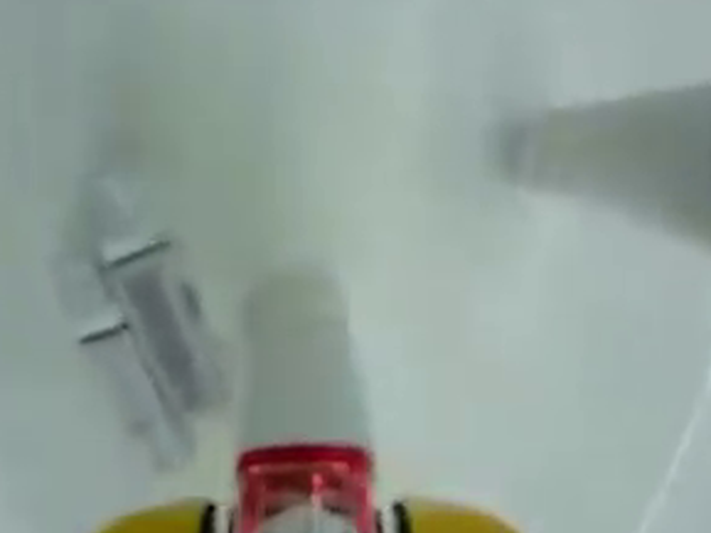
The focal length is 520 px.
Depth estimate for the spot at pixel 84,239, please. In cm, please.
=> 22.8
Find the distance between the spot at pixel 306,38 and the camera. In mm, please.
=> 217
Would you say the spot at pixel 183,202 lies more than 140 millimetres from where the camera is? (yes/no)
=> Yes
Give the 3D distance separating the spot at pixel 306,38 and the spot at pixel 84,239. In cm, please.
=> 14.4
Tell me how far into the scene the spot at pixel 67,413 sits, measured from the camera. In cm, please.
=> 24.7
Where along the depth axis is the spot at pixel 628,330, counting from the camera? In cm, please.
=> 26.4
